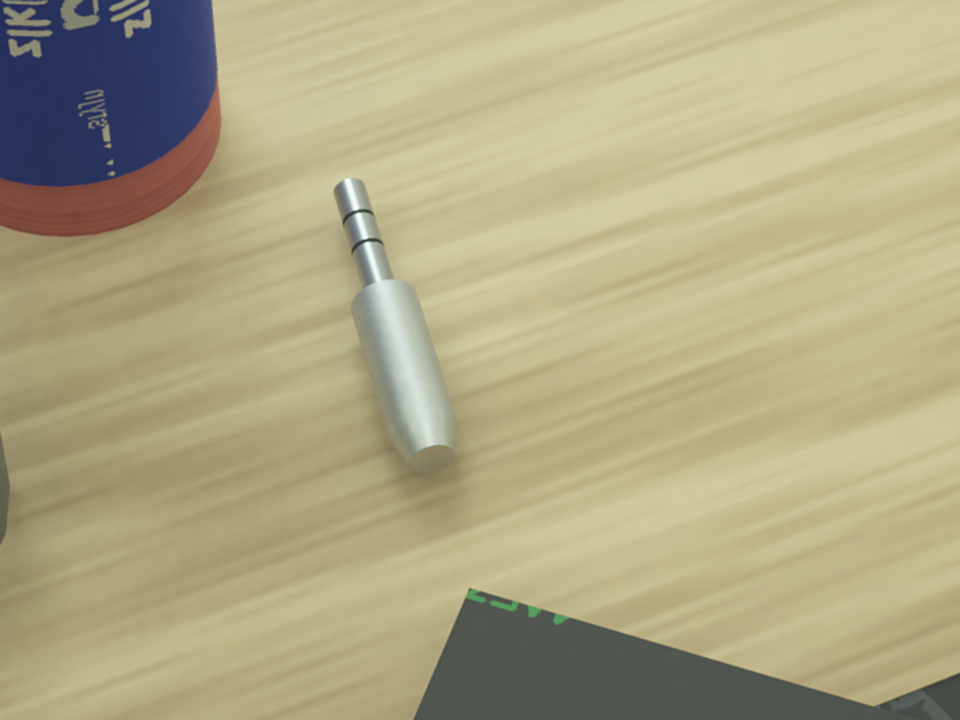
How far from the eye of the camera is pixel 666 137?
0.68 meters

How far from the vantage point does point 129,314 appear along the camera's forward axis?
2.121 ft

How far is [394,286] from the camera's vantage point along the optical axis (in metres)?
0.64

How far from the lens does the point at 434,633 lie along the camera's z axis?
60.2 centimetres

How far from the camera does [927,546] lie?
0.61 meters

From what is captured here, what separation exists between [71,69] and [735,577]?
0.15 metres

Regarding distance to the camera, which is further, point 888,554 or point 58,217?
point 58,217

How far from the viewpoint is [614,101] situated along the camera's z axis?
2.233 ft

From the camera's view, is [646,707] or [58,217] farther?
[58,217]

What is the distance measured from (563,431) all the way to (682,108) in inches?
3.33

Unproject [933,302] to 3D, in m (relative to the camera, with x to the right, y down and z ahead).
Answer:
(0.087, -0.011, 0.649)

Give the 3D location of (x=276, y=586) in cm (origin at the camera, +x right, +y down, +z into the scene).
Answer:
(-3.7, 4.1, 60.8)

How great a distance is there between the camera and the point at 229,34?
69.2 centimetres

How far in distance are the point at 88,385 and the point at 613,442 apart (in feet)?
0.33

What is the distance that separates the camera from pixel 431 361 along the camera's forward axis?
2.053 ft

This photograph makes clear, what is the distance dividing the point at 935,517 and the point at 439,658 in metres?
0.10

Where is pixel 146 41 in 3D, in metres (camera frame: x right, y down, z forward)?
(-0.062, -0.059, 0.625)

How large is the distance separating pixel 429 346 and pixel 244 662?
0.234 ft

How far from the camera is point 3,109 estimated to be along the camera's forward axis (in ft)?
2.07

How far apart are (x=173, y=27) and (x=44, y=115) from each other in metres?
0.03
